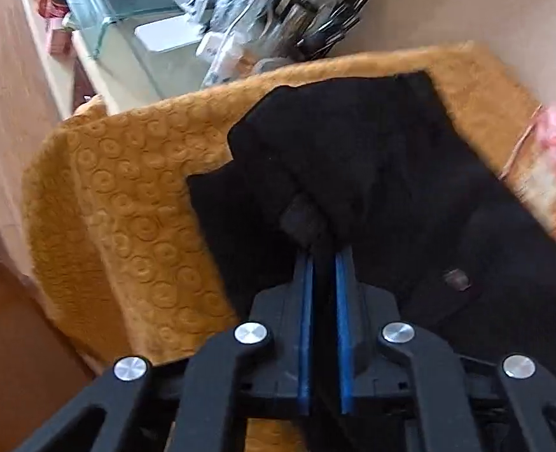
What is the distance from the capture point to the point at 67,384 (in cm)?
35.6

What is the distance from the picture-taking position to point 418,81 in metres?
0.247

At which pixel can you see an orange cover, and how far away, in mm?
[123,204], 145 mm

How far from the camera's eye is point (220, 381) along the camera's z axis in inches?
2.68

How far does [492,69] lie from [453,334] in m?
0.418

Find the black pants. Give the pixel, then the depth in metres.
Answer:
(441, 228), 0.189 metres

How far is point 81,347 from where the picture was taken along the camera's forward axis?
394mm

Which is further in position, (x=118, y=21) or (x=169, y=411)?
(x=118, y=21)

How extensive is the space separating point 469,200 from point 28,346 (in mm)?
439

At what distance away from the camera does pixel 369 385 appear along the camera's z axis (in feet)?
0.229

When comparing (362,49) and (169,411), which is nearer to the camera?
(169,411)

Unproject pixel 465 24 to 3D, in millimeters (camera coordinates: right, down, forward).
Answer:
(302, -320, 518)

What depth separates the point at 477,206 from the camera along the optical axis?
0.201 metres

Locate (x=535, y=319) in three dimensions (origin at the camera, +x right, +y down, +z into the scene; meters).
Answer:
(0.133, 0.056, 0.172)

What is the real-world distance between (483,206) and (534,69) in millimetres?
446

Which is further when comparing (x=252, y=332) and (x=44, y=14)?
(x=44, y=14)

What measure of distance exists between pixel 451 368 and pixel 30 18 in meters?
1.287

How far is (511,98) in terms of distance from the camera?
1.329 feet

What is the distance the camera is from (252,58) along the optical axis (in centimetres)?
57.1
